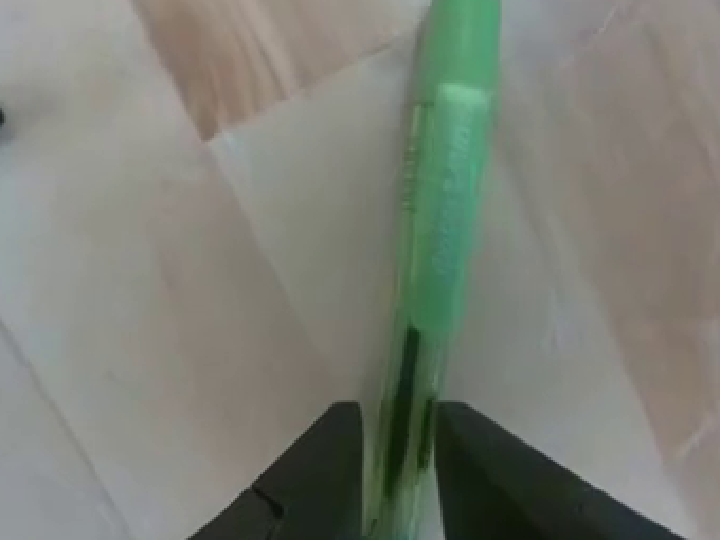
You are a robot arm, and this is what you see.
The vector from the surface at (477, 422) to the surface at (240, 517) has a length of 4.2 centimetres.
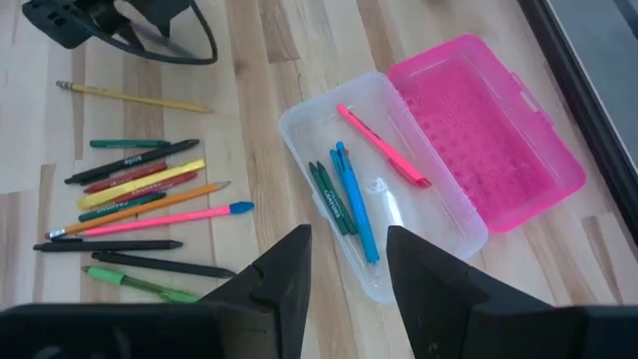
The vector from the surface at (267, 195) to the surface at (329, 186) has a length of 6.8 centimetres.
